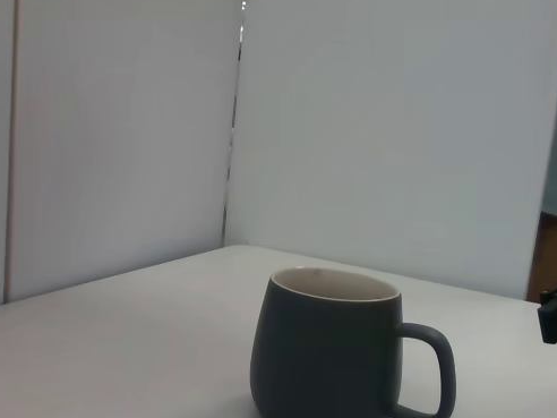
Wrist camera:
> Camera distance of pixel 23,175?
59.8cm.
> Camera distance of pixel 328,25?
88.7cm.
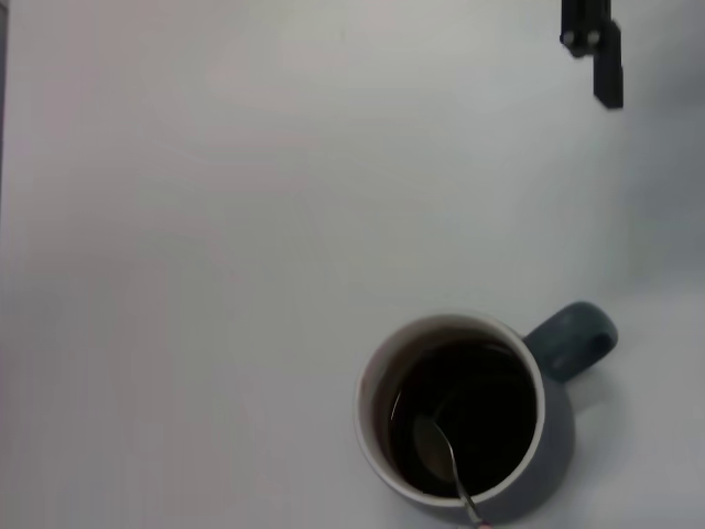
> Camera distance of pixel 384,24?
46.7cm.
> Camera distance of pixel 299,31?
49.5cm.
